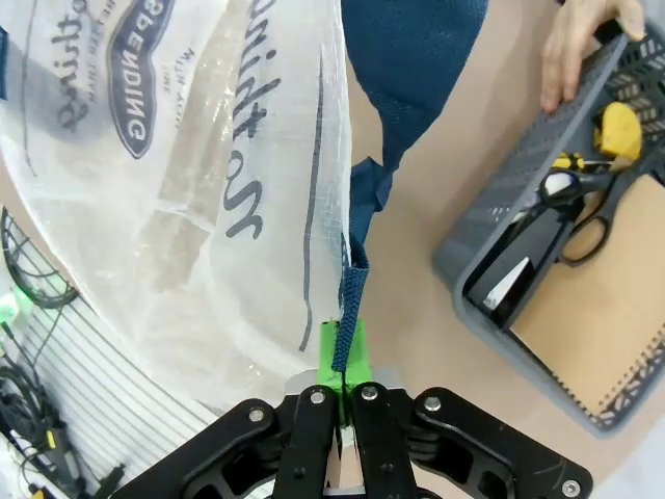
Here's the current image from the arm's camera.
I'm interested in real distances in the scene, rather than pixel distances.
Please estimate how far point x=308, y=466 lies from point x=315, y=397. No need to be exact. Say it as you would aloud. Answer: Three centimetres.
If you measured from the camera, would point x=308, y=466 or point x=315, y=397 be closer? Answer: Point x=308, y=466.
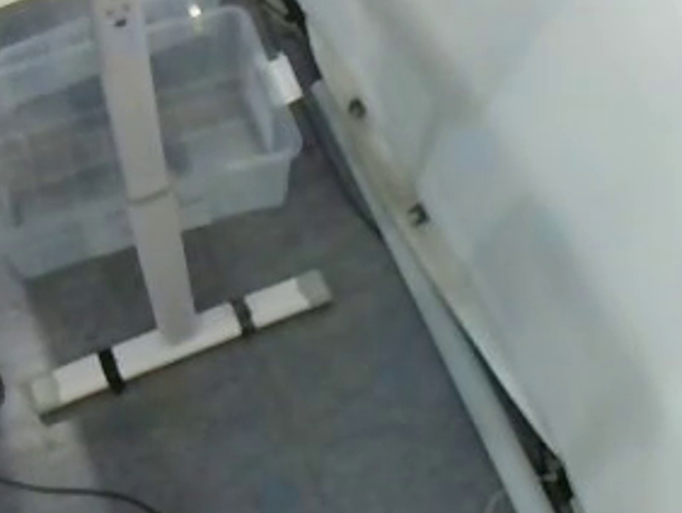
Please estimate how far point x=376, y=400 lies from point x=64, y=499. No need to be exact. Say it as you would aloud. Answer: Fifty-three centimetres.
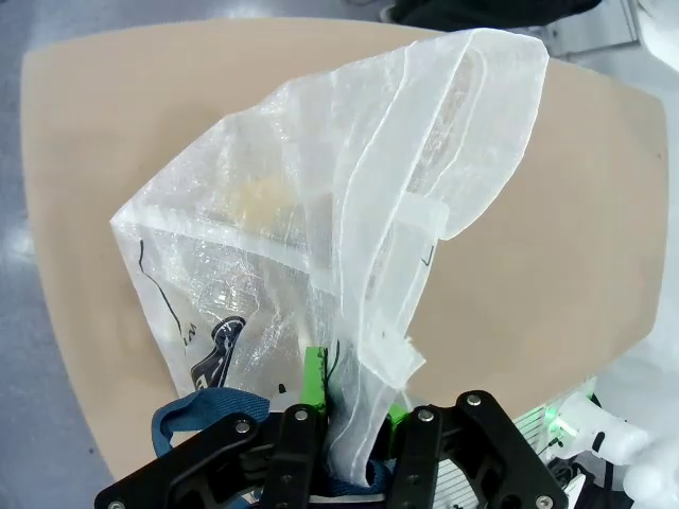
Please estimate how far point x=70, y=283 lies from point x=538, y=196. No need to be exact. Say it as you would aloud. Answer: Sixty-one centimetres.
